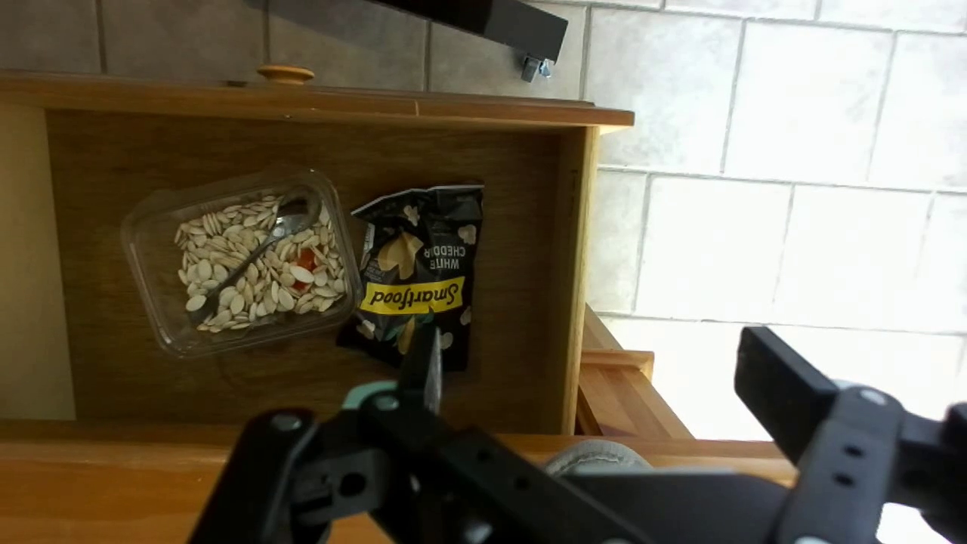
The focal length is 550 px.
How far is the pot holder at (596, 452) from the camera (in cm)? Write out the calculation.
Real span ≈ 4.9 cm
Edge pixels: (548, 460), (637, 452)
Apparent span = √((637 − 548)² + (460 − 452)²) = 89 px
Distance from the camera = focal length × real span / apparent span = 550 × 4.9 / 89 = 30.3 cm
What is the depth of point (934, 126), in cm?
117.3
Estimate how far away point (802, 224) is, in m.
1.21
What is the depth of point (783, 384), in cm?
13.6
